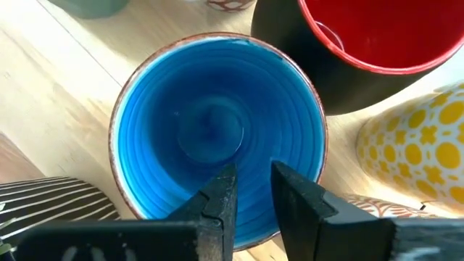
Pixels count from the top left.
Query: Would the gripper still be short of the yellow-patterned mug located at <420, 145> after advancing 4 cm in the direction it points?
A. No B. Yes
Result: A.
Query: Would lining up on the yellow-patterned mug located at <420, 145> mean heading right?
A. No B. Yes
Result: B.
